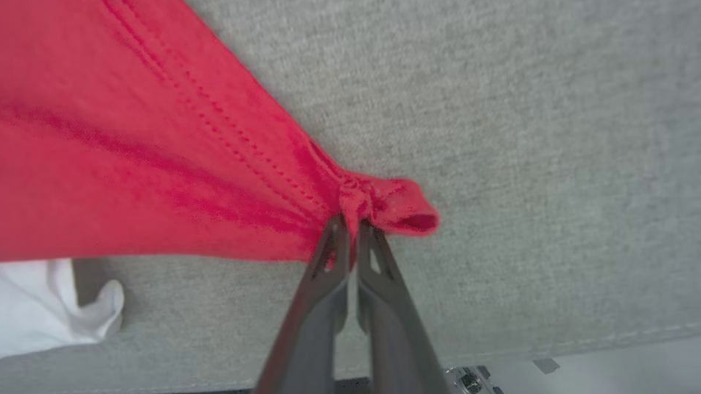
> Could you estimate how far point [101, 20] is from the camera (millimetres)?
100mm
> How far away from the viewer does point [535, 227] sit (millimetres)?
107mm
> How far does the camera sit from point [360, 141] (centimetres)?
10.6cm
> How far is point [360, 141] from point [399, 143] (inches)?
0.4in
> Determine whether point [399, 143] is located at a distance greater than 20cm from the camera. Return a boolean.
false
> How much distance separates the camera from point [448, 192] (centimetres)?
10.8cm
